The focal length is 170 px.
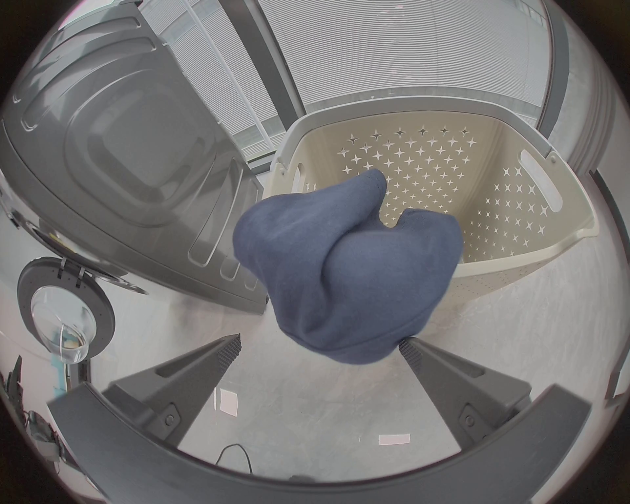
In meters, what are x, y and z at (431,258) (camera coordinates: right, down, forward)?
(0.061, 0.004, 0.079)

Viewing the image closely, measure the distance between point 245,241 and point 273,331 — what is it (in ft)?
1.36

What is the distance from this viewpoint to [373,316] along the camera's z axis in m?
0.08

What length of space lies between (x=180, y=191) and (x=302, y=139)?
8.80 inches

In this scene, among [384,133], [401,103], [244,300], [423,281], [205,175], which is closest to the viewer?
[423,281]

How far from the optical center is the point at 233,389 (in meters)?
0.39

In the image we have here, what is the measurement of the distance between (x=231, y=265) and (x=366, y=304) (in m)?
0.35

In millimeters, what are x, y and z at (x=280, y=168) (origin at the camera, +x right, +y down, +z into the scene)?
(-39, -94, 180)

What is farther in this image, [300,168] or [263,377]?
[263,377]

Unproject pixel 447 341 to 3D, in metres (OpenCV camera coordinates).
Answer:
(0.307, 0.211, 0.303)

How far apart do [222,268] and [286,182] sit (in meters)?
0.24

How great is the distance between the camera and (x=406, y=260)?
80mm

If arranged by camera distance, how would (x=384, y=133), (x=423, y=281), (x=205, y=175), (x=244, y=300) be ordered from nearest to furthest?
(x=423, y=281) → (x=384, y=133) → (x=205, y=175) → (x=244, y=300)

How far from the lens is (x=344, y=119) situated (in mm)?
222

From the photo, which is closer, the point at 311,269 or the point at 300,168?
the point at 311,269

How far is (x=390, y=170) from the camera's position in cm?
29.3

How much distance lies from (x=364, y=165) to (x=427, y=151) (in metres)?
0.12

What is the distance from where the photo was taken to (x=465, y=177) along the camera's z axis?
0.26 metres

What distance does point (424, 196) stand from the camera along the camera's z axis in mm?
334

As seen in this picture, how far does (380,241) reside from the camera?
8.9 centimetres

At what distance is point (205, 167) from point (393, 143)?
0.36m

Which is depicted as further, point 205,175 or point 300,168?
point 205,175

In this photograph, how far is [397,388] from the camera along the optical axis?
0.29 meters
